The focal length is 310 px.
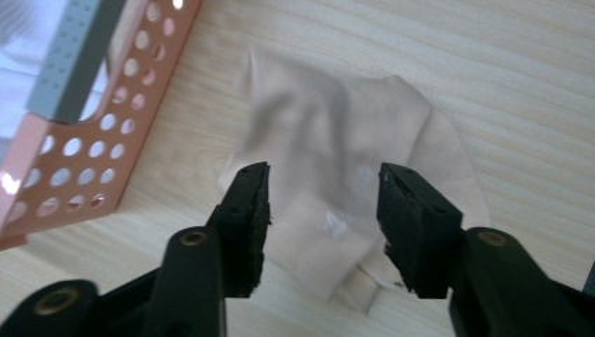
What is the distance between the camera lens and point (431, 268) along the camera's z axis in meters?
0.07

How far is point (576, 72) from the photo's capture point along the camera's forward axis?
16.8cm

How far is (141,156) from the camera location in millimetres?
195

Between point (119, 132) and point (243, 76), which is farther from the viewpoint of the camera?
point (243, 76)

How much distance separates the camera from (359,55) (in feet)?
0.60

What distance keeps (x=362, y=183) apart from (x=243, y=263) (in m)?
0.12

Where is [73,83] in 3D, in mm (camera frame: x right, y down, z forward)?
(-82, -31, 111)

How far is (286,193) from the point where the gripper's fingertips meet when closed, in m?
0.07

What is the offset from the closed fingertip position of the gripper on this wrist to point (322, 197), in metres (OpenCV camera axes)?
(0.006, 0.011, 0.068)

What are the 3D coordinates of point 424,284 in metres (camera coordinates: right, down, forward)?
(0.032, 0.029, 0.076)

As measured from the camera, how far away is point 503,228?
0.555ft

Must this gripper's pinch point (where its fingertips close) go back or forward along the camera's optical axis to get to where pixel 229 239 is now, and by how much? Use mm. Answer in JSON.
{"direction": "back", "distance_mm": 38}

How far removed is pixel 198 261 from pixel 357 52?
0.16 meters

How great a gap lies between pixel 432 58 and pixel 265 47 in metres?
0.10

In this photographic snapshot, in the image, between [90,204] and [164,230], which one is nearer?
[90,204]

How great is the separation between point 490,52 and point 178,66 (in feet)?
0.61

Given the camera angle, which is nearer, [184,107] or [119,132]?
[119,132]

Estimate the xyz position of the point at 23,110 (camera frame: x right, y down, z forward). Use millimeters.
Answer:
(-168, -36, 186)

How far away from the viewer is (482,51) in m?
0.17

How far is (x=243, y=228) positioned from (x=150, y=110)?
5.70 inches

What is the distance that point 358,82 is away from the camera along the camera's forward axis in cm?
18.1

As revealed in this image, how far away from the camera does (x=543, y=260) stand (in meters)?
0.17

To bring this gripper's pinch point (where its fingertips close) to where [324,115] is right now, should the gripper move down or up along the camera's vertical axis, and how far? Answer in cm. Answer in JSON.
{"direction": "up", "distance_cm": 3.8}

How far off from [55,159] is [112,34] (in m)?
0.06

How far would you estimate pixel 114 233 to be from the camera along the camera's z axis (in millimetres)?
196
